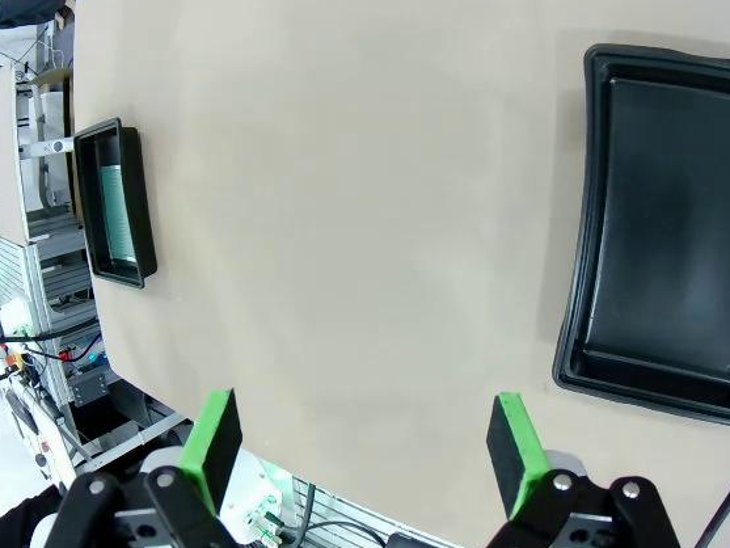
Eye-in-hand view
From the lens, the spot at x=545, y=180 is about 0.259 meters away.
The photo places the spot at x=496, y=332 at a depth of 0.303 meters.
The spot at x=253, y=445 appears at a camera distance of 0.489 meters.
